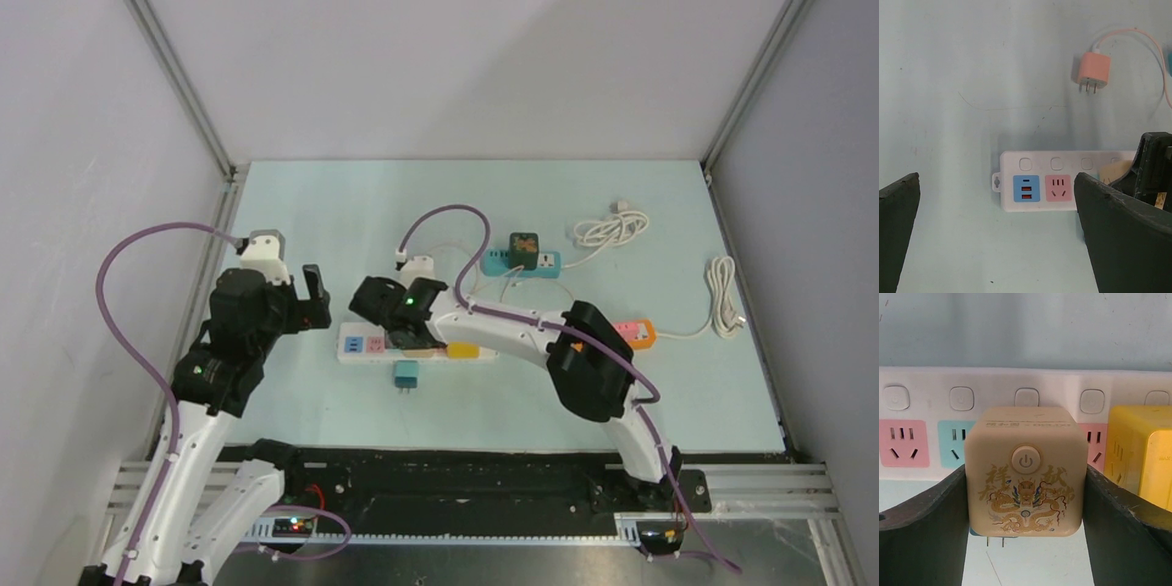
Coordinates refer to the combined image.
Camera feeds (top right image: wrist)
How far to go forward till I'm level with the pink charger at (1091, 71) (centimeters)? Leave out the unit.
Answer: 25.3
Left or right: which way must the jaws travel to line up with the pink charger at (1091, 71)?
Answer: right
